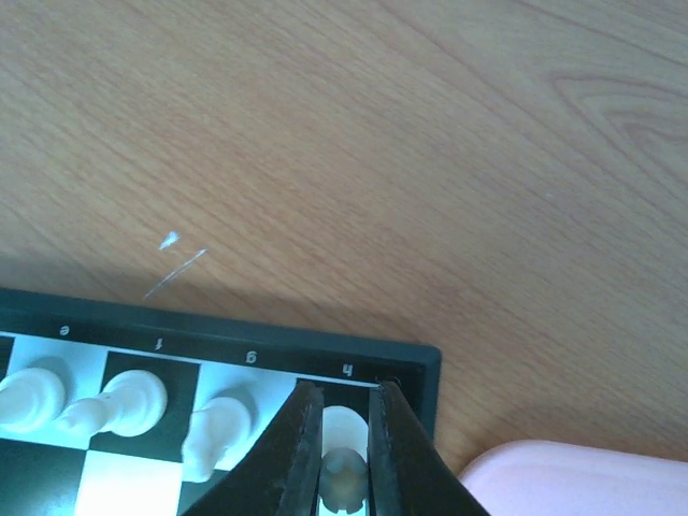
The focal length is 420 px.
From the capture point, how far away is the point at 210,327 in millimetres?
139

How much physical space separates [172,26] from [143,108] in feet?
0.122

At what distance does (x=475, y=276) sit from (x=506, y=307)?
0.053 feet

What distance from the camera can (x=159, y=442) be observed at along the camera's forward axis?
0.133 meters

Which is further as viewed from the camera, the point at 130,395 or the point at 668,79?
the point at 668,79

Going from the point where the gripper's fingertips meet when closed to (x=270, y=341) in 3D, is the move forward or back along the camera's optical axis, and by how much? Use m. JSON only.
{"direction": "forward", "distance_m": 0.043}

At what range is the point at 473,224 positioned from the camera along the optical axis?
6.32 inches

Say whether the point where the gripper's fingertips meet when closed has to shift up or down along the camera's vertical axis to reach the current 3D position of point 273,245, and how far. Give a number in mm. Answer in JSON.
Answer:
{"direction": "up", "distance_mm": 38}

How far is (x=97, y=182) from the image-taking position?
0.536 feet

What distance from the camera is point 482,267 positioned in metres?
0.158

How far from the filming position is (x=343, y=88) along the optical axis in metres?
0.168

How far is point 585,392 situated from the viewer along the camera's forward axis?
15.2cm

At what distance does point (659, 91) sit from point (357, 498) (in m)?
0.189

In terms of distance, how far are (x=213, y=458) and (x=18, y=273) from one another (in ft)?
0.367

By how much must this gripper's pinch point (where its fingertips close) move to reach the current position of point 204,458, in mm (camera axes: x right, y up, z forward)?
(-37, -17, 11)

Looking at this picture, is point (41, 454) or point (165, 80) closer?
point (41, 454)

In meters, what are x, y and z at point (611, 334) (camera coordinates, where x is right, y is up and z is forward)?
(0.099, -0.029, 0.155)

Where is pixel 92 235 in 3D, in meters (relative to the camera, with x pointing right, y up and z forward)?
(-0.097, 0.008, 0.160)

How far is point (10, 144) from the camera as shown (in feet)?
0.543

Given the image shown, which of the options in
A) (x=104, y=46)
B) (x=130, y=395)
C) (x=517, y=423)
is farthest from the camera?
(x=104, y=46)

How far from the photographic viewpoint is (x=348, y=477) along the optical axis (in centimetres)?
8.4

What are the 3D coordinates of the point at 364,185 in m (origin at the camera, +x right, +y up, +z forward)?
(0.008, 0.028, 0.163)

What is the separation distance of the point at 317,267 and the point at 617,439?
0.409 ft

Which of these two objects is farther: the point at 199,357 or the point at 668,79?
the point at 668,79

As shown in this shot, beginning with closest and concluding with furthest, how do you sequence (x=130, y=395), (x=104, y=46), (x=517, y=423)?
(x=130, y=395), (x=517, y=423), (x=104, y=46)

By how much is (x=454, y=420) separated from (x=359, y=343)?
4.7 centimetres

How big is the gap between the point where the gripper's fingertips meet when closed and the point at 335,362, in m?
0.042
